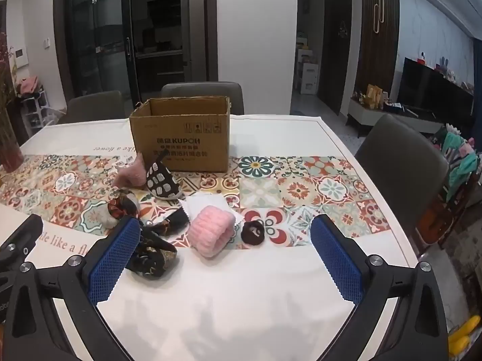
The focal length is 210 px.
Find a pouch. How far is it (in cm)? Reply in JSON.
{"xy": [162, 181], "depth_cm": 41.6}
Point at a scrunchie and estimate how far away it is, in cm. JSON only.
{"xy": [253, 232], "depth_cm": 35.7}
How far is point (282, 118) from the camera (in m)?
0.795
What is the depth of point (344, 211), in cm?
38.8
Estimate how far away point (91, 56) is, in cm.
149.1
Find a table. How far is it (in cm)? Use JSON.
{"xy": [222, 311], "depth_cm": 24.2}
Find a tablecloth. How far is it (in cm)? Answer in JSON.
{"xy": [255, 311], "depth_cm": 24.0}
